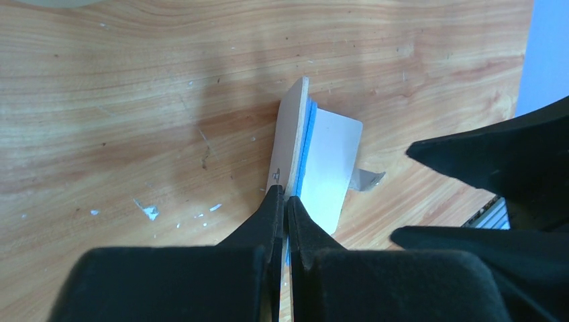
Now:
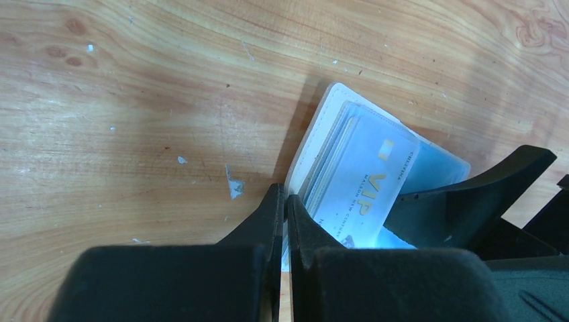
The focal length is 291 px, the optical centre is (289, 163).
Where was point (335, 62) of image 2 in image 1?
[191, 83]
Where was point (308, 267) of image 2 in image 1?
on the gripper
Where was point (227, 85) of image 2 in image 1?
[103, 144]
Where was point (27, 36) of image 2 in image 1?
out of view
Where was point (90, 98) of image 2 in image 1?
out of view
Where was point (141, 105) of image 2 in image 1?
[39, 190]
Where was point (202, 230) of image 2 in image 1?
hidden
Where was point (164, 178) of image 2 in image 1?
[88, 230]
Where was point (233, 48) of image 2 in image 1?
[92, 115]
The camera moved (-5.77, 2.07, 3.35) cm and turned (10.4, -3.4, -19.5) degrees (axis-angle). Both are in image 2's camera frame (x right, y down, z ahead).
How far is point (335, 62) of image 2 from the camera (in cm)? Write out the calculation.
In image 1: (191, 83)
Lens distortion: small
With the camera's turn undone = (191, 83) rotated by (-10.4, 3.4, 19.5) degrees = (235, 114)
Parallax in x = 235 - 335 = -100 px
Pixels from centre = 235 - 289 = -54 px
Depth = (focal length · move right - pixels from centre · move ahead) / parallax = (291 · (-5.77) - (-54) · 3.35) / (-100) = (-1679.07 - (-180.9)) / (-100) = -1498.17 / (-100) = 15.0 cm
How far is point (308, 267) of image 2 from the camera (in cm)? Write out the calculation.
In image 1: it moves with the camera, so can't triangulate
Depth ≈ 4.2 cm
